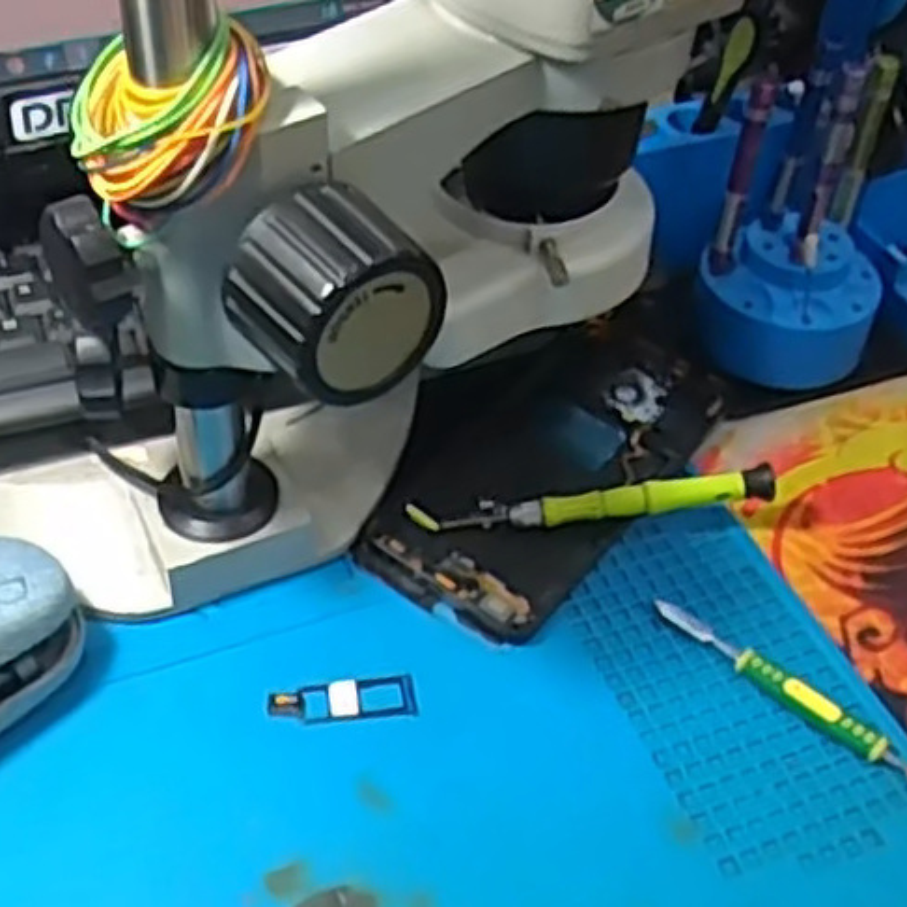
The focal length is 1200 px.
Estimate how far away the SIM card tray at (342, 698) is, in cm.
41.3
